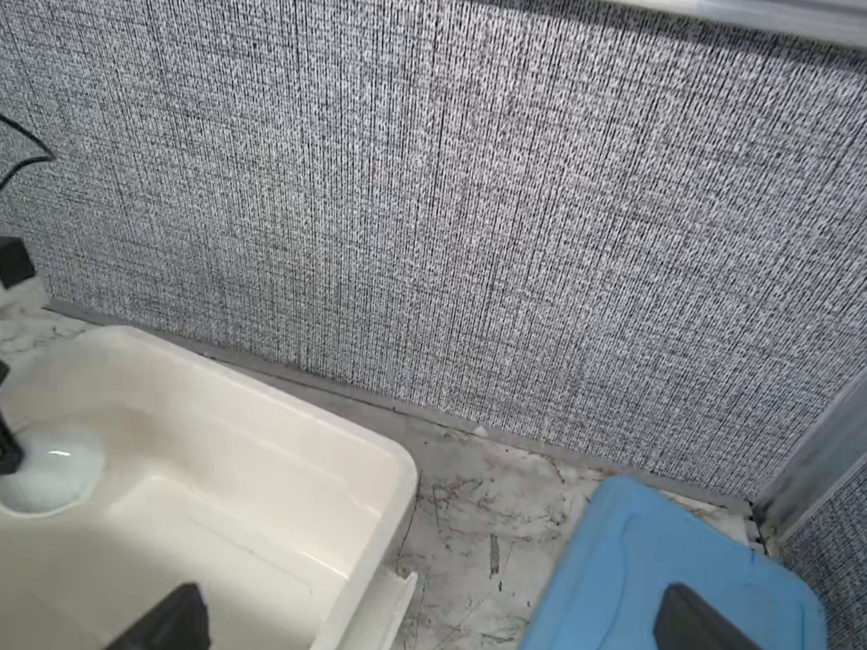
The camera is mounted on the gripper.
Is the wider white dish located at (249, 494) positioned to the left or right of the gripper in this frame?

Left

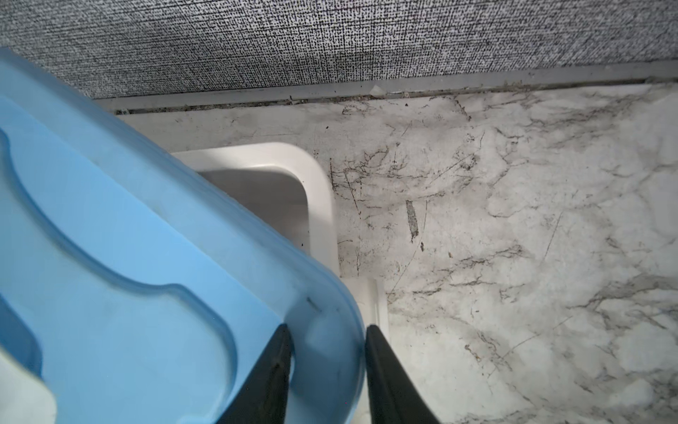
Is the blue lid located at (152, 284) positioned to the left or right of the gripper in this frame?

Left

